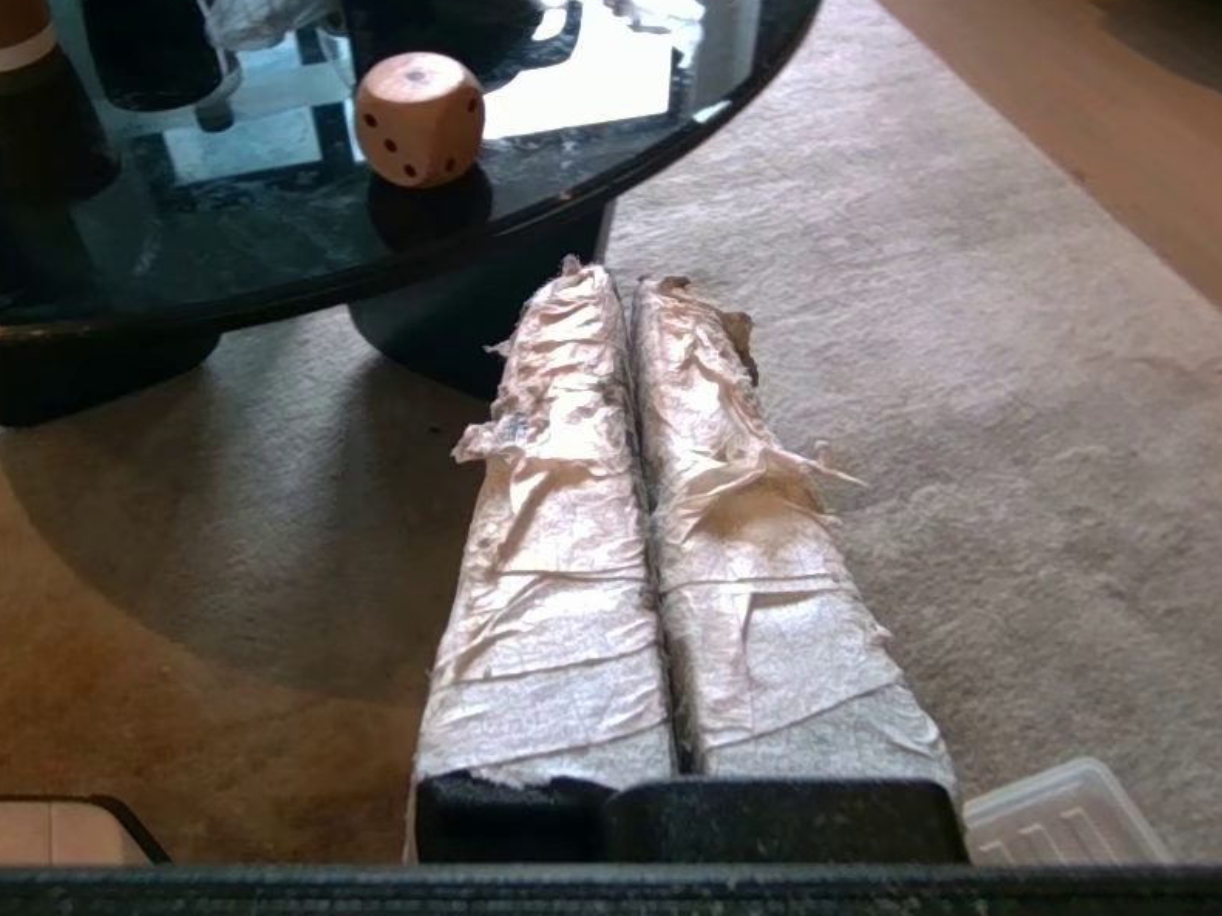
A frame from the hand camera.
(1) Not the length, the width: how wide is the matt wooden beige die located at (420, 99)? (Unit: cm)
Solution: 6.3
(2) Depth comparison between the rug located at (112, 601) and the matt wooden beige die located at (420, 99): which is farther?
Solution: rug
